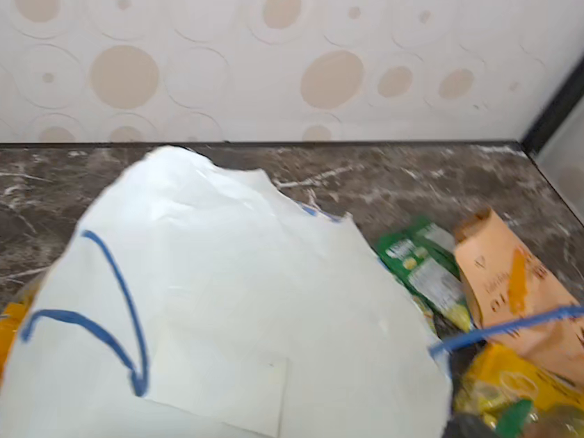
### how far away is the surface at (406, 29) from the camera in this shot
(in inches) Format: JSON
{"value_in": 29.2}

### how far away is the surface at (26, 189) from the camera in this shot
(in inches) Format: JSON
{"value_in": 23.9}

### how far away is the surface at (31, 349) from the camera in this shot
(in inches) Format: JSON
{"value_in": 9.5}

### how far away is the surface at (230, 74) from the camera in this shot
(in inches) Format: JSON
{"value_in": 28.0}

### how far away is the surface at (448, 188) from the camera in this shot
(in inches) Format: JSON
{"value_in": 32.5}

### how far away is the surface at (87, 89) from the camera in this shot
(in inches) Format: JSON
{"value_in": 25.9}

